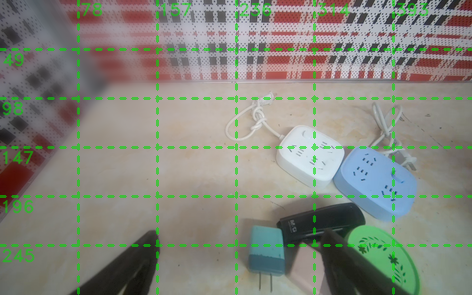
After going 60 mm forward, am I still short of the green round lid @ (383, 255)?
Nope
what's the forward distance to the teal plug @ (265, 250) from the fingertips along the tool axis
~62 mm
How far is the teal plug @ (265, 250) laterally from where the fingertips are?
32 mm right
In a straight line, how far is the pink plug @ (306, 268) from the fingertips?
~144 mm
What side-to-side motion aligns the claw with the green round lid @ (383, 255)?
155 mm right
